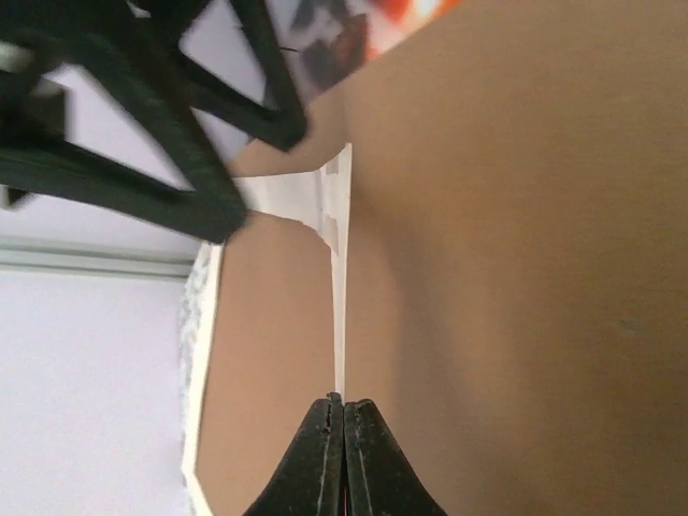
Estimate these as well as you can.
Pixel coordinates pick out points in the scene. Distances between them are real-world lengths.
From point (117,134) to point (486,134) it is 0.40 meters.
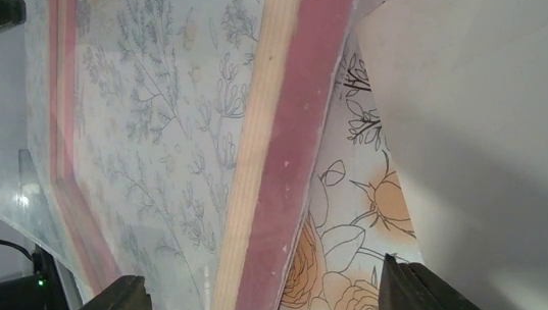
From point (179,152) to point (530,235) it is 0.16 meters.
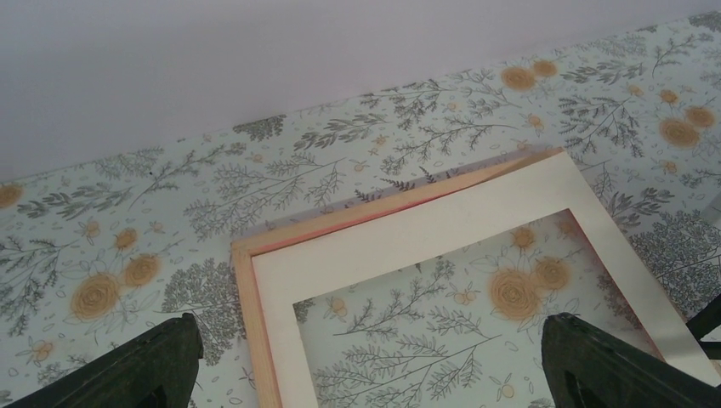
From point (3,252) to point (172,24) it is 0.26 meters.
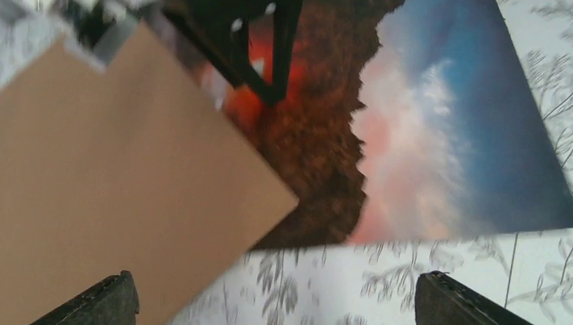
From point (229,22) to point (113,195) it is 0.18 meters.
